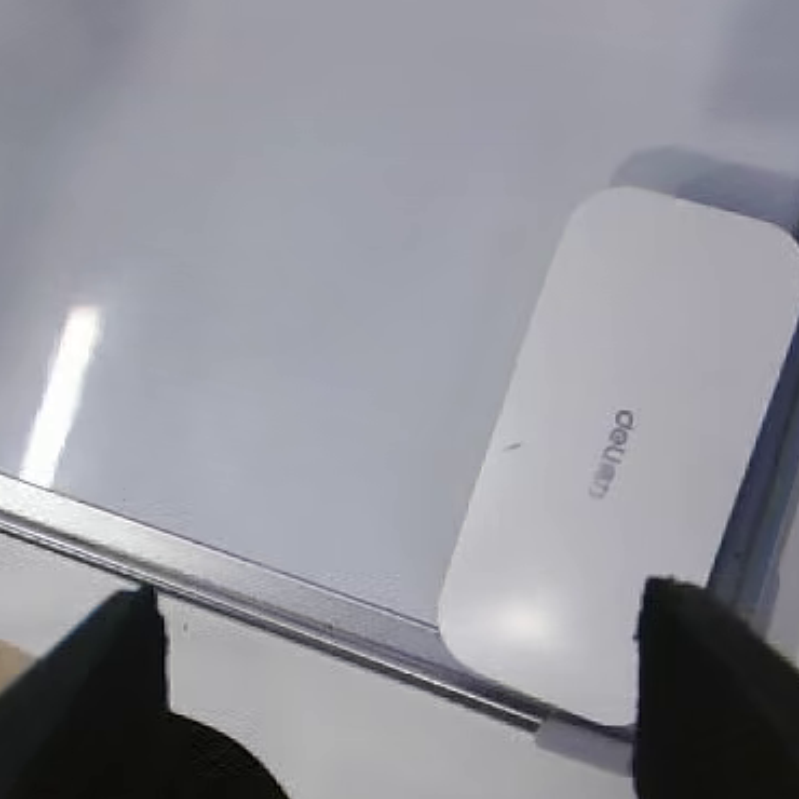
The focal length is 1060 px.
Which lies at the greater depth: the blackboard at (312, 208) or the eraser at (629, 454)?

blackboard

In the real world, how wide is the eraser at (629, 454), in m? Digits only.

0.059

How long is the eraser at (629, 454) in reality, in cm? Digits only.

12.7

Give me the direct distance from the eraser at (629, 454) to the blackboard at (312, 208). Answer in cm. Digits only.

12.7

